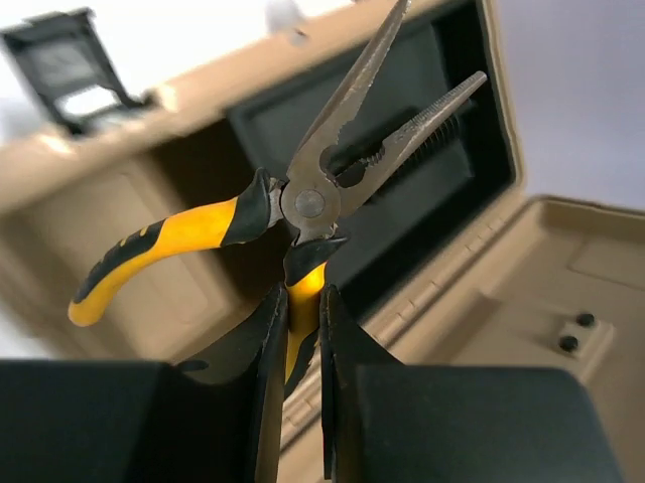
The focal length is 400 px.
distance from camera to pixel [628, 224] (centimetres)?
Close to 37.7 cm.
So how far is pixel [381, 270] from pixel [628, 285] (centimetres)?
Roughly 21.7 cm in a straight line.
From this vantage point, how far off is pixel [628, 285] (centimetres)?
Approximately 34.4 cm.
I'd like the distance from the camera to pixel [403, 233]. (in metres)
Maybe 0.411 m.
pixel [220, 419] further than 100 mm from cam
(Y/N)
N.
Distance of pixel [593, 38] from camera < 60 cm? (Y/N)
Y.
